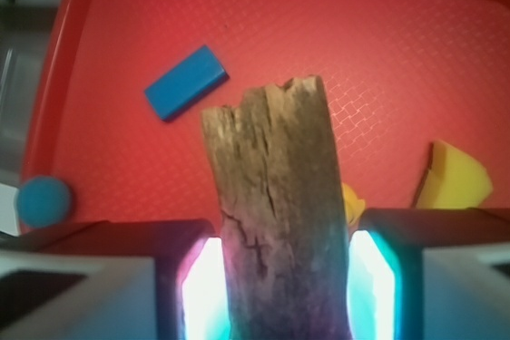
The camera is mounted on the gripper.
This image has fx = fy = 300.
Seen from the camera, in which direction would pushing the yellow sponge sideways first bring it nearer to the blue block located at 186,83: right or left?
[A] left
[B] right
A
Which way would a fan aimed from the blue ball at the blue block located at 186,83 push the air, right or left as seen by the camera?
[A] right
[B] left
A
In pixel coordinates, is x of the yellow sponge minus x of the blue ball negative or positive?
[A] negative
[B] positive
B
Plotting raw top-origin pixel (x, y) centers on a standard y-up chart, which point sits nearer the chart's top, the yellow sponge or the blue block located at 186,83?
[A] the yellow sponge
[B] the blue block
A
